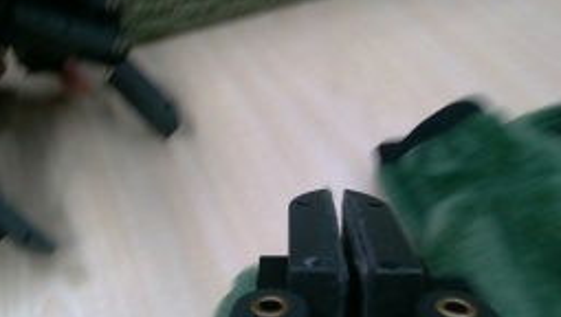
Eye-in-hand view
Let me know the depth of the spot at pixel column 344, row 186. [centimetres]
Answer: 22.7
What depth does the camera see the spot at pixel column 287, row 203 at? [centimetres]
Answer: 22.2
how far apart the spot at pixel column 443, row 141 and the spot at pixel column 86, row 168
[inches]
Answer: 6.8
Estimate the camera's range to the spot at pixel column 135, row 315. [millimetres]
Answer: 190
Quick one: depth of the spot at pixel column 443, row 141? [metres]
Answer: 0.198
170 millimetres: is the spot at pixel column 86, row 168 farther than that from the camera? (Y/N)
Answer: Y
